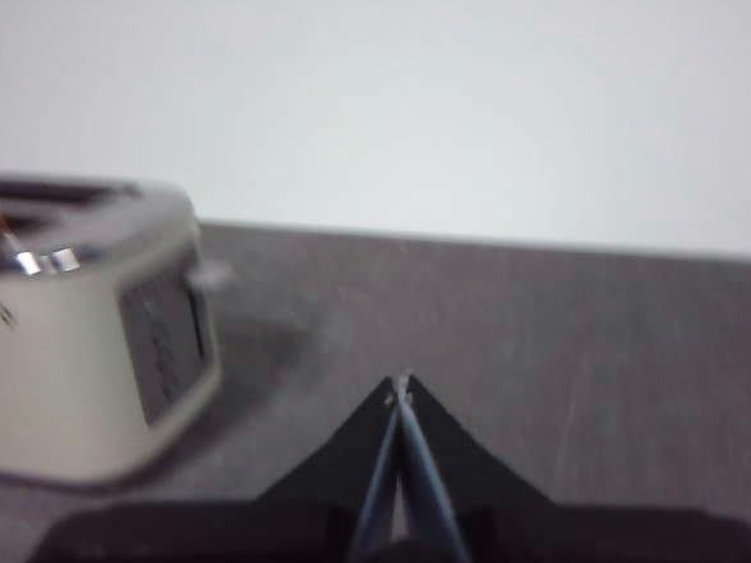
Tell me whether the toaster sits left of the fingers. Yes
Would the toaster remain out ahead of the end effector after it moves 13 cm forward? Yes
